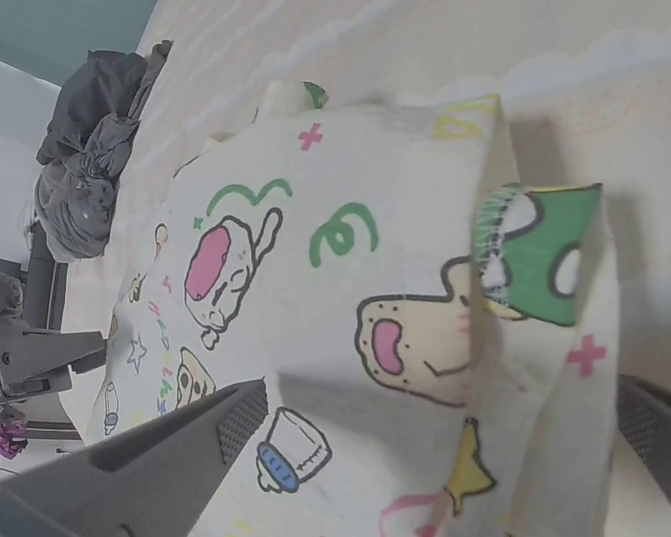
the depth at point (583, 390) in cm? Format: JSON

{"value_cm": 5.9}

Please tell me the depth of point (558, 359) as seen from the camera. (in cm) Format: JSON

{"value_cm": 6.2}

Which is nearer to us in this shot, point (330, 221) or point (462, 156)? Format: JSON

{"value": "point (462, 156)"}

